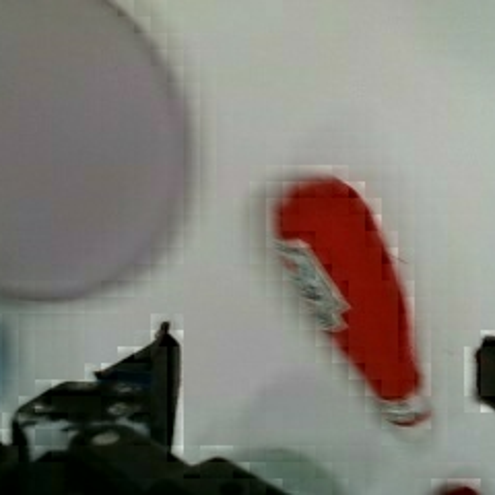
(1) Check whether the bottle seen at x=351, y=295 measures more than 3.2 centimeters from side to side. True or false?
Solution: true
(2) Depth to the bottle seen at x=351, y=295, please.
Solution: 43.7 centimeters
(3) If you measured the bottle seen at x=351, y=295 with a tape, what would you get along its longest side?
Solution: 19.0 centimeters
